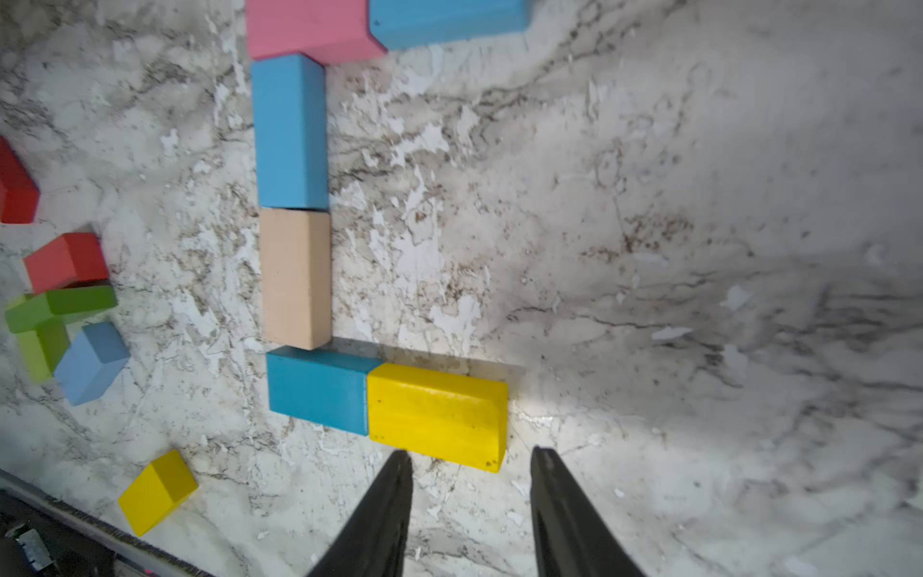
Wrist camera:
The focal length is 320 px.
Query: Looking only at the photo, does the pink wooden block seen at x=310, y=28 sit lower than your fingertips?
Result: No.
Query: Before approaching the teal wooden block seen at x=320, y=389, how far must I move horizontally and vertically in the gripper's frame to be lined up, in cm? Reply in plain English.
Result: The alignment correction needed for the teal wooden block seen at x=320, y=389 in the gripper's own frame is 6.8 cm left and 2.0 cm down.
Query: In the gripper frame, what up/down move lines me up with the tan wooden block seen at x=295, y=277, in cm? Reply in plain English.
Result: The gripper's vertical error to the tan wooden block seen at x=295, y=277, expressed in its own frame, is 2.6 cm up.
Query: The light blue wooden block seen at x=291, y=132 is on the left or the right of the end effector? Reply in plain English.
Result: With the gripper as reference, the light blue wooden block seen at x=291, y=132 sits to the left.
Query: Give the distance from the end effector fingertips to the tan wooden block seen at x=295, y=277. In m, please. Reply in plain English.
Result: The straight-line distance between the gripper tips and the tan wooden block seen at x=295, y=277 is 0.108 m.
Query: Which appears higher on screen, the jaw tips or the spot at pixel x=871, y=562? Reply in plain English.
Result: The jaw tips are higher in the shot.
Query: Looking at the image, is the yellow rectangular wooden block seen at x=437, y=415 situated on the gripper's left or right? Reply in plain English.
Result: The yellow rectangular wooden block seen at x=437, y=415 lies to the gripper's left.
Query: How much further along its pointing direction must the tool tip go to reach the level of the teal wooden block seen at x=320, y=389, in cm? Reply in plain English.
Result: The forward offset of the teal wooden block seen at x=320, y=389 from the gripper's fingertips along the gripper's pointing direction is 5.2 cm.
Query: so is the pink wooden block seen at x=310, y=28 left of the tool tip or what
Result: yes
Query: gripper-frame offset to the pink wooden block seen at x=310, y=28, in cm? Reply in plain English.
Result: The hand-frame displacement from the fingertips to the pink wooden block seen at x=310, y=28 is 6.2 cm left, 11.6 cm up and 9.3 cm forward.
